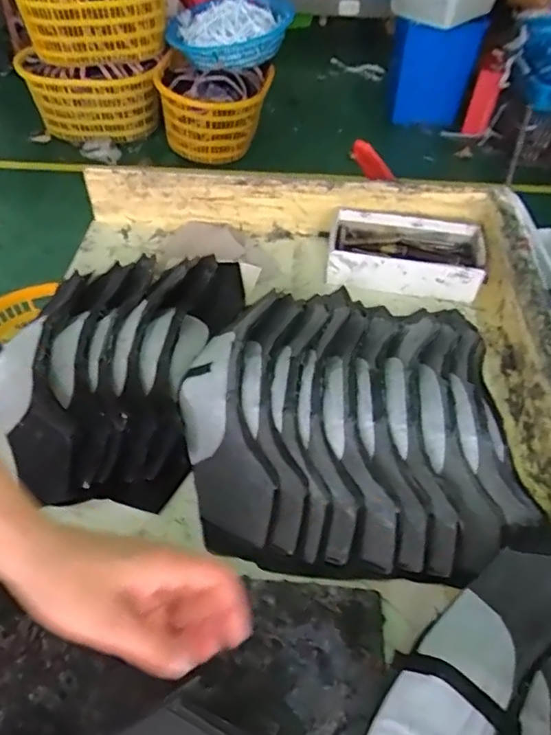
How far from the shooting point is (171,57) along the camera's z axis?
2333mm

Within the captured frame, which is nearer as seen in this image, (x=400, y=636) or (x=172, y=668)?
(x=172, y=668)

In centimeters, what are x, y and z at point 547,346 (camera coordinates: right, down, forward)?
(26.8, -2.1, 53.8)

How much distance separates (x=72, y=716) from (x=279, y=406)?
0.917 feet

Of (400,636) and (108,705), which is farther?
(400,636)

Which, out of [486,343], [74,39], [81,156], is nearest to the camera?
[486,343]

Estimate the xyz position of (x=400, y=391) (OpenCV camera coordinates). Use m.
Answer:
(0.121, 0.023, 0.524)

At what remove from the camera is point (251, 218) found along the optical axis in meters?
0.75

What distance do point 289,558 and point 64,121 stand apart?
2.46m

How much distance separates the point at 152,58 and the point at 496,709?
2638 mm

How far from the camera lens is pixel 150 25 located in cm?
217.1

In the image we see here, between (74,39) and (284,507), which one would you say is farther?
(74,39)

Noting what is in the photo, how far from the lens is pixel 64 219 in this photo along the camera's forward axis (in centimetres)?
194.1

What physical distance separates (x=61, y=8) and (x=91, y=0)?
118 mm

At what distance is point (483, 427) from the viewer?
0.51m

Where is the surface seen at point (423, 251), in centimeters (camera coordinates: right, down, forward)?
(18.8, -14.8, 69.1)

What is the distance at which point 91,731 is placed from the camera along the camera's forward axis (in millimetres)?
360

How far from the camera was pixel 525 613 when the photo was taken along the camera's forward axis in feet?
1.34

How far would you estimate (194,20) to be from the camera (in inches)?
93.17

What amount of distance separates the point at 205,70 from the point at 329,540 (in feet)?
7.82

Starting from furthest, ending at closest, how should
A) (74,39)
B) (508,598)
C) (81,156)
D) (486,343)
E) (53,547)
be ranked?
(81,156)
(74,39)
(486,343)
(508,598)
(53,547)

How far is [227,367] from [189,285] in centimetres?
15.8

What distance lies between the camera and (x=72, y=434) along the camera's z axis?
0.49 meters
